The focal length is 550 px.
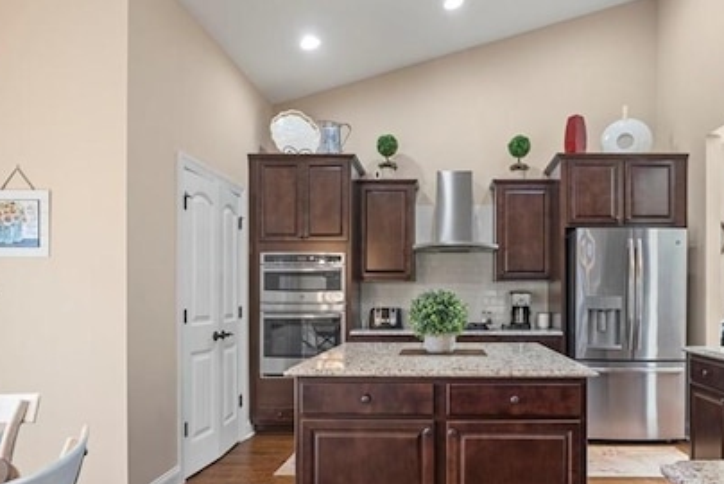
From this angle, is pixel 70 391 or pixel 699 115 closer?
pixel 70 391

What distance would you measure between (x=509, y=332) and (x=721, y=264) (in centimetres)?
185

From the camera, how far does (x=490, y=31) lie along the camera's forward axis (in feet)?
17.5

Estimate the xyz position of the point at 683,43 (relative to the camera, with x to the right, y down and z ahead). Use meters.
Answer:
(2.88, -1.77, 4.74)

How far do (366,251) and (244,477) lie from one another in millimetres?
2246

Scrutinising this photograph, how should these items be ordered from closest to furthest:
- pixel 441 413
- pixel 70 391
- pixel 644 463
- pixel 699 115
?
pixel 441 413
pixel 70 391
pixel 644 463
pixel 699 115

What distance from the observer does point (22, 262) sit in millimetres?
3272

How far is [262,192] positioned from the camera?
5155 millimetres

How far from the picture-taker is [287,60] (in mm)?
5027

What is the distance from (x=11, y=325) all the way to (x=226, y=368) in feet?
5.40

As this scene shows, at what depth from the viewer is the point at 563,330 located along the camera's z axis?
180 inches

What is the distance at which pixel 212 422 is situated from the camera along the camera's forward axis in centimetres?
421

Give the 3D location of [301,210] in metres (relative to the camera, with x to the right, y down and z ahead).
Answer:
(-0.52, -0.27, 5.12)

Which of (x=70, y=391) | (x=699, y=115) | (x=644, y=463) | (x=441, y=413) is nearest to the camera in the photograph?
(x=441, y=413)

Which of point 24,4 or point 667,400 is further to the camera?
point 667,400

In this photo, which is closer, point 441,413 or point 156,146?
point 441,413

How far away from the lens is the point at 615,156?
4577 mm

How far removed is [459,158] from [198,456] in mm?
3588

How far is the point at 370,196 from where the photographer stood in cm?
522

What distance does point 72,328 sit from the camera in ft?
10.5

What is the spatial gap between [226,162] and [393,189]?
4.84ft

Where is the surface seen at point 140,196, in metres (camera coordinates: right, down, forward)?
(-1.24, -0.24, 3.36)

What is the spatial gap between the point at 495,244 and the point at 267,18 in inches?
103
